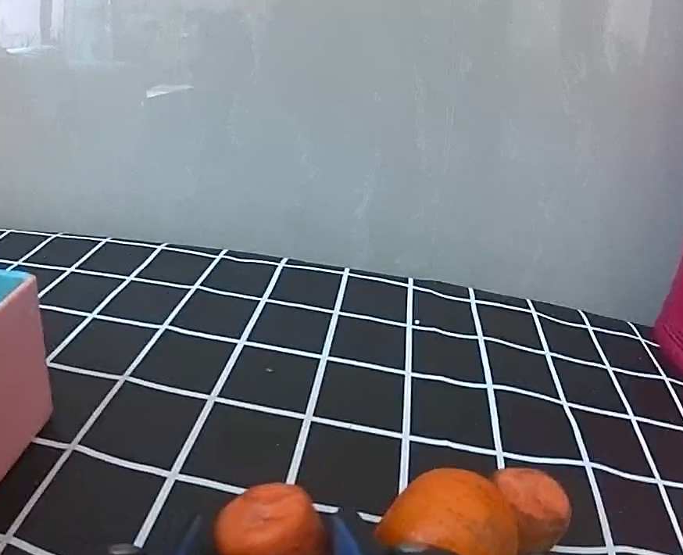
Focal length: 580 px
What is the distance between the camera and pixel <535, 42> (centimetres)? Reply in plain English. Somewhere near 32.7 cm.
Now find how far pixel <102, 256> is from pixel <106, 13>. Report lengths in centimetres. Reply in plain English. I'd say 16.9 cm.
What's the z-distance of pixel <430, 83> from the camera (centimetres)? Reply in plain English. I'd estimate 34.4 cm.
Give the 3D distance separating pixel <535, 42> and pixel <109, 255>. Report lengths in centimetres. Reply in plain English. I get 29.0 cm.
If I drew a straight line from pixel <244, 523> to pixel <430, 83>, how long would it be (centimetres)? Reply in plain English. Straight line: 29.4 cm.
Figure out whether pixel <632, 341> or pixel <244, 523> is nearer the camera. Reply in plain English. That's pixel <244, 523>.
